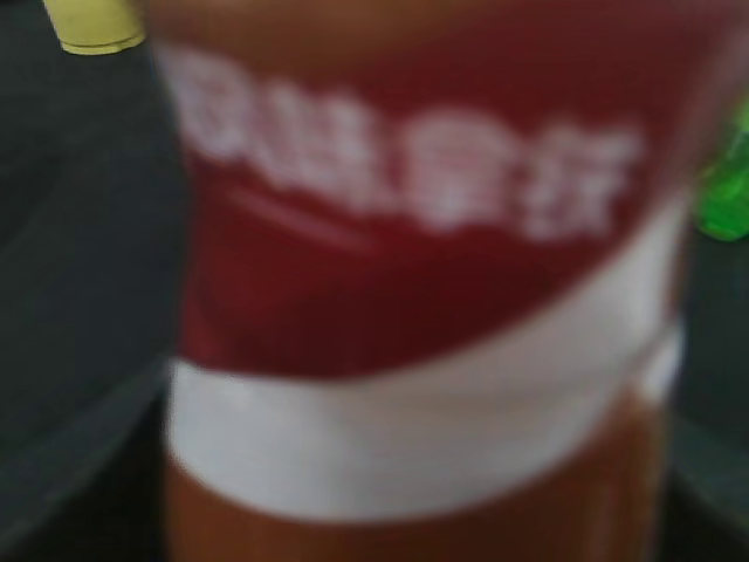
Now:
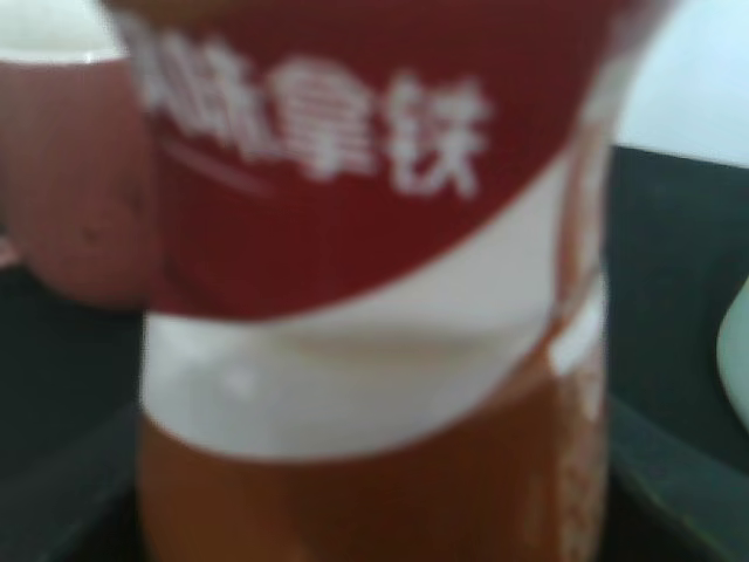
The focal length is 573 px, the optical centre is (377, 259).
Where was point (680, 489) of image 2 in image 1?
on the gripper
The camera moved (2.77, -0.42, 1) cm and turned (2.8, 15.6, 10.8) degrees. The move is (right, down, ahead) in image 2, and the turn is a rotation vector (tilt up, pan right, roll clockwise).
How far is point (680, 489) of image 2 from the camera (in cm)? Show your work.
In image 1: it moves with the camera, so can't triangulate
Depth ≈ 6.8 cm
